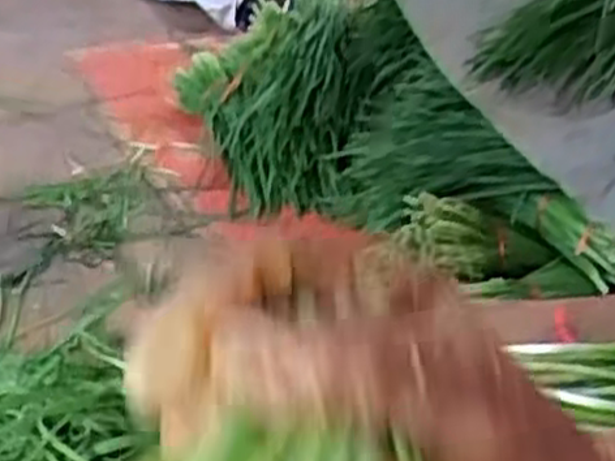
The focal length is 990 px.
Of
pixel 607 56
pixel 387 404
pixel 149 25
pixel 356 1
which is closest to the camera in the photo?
pixel 387 404

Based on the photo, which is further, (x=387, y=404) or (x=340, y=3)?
(x=340, y=3)

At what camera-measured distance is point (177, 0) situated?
2349mm

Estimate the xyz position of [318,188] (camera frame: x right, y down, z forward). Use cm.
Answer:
(1.6, -6.1, 144.5)

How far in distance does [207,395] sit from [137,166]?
141.7 cm

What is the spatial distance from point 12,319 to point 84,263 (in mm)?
154

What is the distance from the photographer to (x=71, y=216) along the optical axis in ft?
4.783

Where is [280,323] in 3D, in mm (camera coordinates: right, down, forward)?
(-6, 20, 216)

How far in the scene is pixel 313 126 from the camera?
1467 mm

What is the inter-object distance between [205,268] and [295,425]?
1134 millimetres

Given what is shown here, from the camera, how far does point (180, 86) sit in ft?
5.825

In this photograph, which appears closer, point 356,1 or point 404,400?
point 404,400

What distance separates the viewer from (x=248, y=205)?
1.497 meters

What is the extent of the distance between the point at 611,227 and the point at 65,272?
2.305ft

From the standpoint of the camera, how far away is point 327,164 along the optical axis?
142.1 centimetres

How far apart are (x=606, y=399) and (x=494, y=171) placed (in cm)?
65.0

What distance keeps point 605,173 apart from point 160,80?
1.015 meters

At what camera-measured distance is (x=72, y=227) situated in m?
1.428

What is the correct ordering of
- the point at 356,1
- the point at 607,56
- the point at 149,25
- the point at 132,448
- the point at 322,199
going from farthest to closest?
the point at 149,25 → the point at 356,1 → the point at 322,199 → the point at 607,56 → the point at 132,448

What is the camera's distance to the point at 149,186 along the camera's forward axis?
153.7cm

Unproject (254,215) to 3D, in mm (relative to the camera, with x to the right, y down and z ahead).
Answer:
(-78, -22, 1483)

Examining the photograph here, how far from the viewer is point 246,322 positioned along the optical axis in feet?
0.691

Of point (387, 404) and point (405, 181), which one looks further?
point (405, 181)
